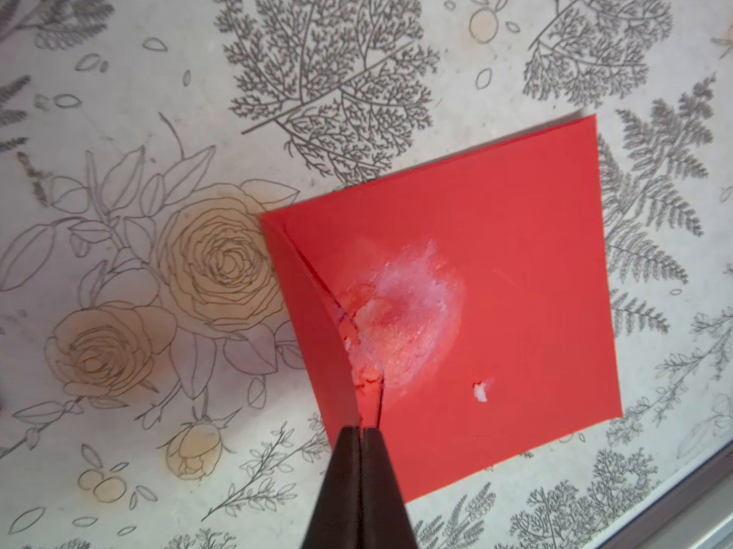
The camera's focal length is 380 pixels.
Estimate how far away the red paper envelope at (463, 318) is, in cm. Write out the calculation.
True size ≈ 10.9 cm
Opposite edges: (307, 366), (606, 275)
Size in pixels = √((606 - 307)² + (366 - 275)²) = 313 px
Distance = focal length × true size / size in pixels = 380 × 10.9 / 313 = 13.2 cm
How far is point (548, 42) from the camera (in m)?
0.114
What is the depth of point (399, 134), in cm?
10.9
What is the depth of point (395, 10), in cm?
10.3
